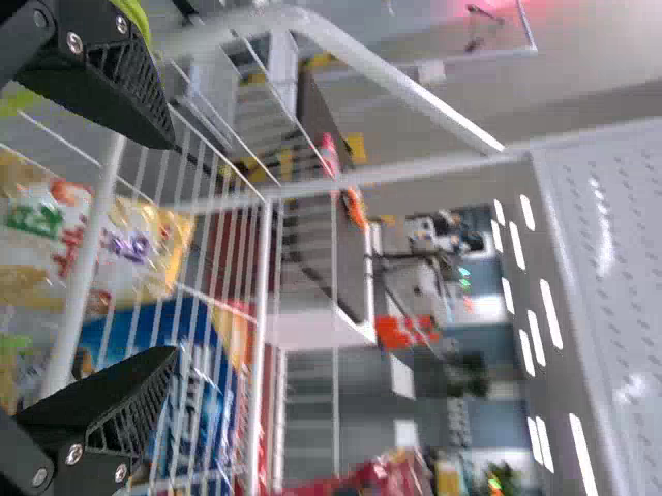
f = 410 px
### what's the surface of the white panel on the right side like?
It's perforated with rows of small slots or holes.

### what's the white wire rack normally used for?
Holding or displaying goods

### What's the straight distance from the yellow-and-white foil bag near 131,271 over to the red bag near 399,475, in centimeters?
39.7

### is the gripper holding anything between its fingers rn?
No, nothing is gripped

